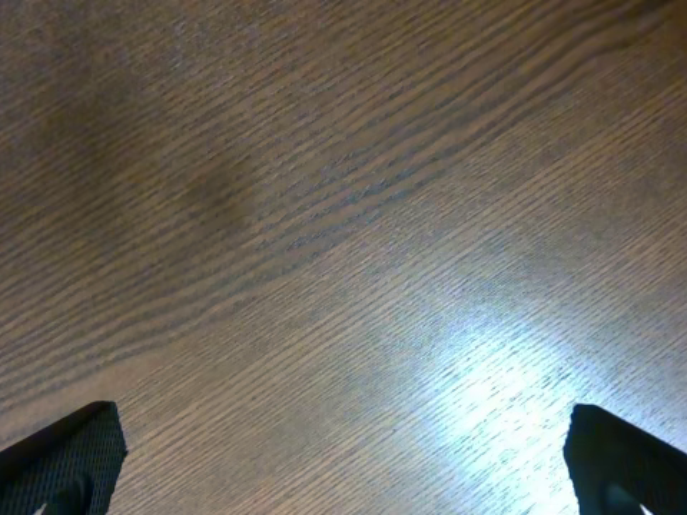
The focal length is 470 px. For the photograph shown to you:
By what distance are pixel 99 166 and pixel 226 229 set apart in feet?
0.16

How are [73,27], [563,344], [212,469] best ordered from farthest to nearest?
[563,344]
[212,469]
[73,27]

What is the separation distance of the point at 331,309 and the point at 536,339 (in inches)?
3.65

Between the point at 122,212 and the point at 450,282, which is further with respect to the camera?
the point at 450,282

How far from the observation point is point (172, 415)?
178mm

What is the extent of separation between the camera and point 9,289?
0.16 metres

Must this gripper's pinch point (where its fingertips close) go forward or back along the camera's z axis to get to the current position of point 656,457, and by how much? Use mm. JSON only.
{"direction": "back", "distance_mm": 25}

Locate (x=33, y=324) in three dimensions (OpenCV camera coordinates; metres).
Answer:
(-0.112, 0.024, 0.166)

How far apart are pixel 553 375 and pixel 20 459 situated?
0.20m

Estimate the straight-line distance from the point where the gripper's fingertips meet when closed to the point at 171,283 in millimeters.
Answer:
104

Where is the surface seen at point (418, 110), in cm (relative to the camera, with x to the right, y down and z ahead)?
(3.0, -5.8, 18.5)

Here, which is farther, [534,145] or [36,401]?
[534,145]

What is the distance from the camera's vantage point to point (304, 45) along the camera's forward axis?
0.17 metres

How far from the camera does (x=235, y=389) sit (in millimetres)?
182

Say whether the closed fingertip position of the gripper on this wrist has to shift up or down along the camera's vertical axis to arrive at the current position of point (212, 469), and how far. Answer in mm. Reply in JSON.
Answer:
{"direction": "down", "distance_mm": 50}

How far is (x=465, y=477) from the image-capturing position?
0.20 m

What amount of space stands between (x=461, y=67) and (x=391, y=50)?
30 millimetres

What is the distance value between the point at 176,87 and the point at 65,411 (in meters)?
0.13

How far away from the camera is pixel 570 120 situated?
0.20 meters

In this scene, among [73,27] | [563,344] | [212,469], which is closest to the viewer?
[73,27]

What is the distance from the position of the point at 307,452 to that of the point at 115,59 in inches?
6.55

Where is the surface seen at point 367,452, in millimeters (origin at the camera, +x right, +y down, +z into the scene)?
(10, 82, 195)

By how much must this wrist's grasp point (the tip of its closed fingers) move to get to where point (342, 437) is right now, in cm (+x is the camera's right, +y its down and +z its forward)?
(0.1, 4.0, 9.7)

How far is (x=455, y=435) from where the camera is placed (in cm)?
20.2

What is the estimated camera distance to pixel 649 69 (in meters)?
0.20

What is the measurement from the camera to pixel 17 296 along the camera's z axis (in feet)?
0.54
